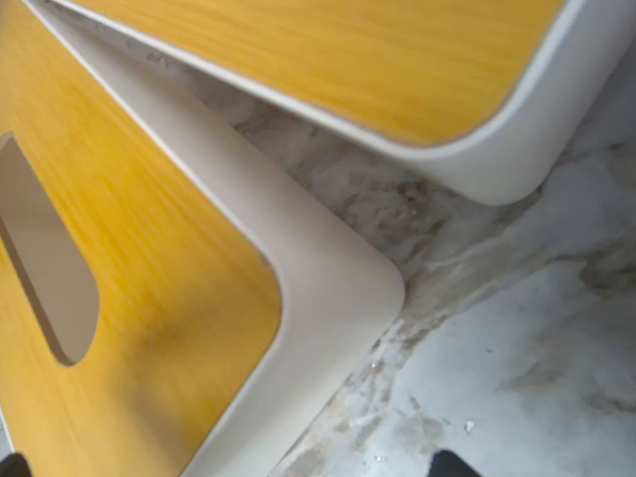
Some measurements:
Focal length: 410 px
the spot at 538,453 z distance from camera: 14.6 centimetres
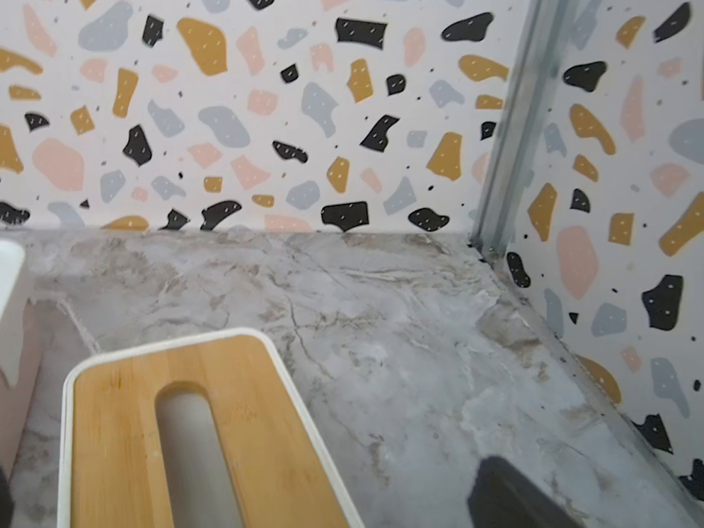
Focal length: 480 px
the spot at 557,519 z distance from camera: 8.9 centimetres
